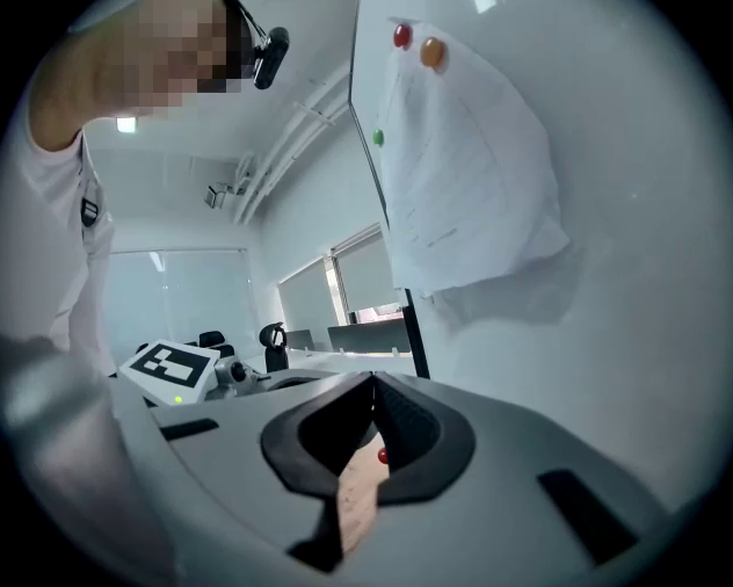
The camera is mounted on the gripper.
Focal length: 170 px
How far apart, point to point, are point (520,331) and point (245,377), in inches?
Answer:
~8.8in
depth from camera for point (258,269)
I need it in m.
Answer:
~2.332m
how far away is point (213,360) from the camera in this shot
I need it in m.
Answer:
~0.122m
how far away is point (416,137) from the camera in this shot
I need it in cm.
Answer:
~14.3cm
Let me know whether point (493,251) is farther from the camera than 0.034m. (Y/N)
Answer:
Y
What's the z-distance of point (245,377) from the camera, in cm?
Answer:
~13.2cm
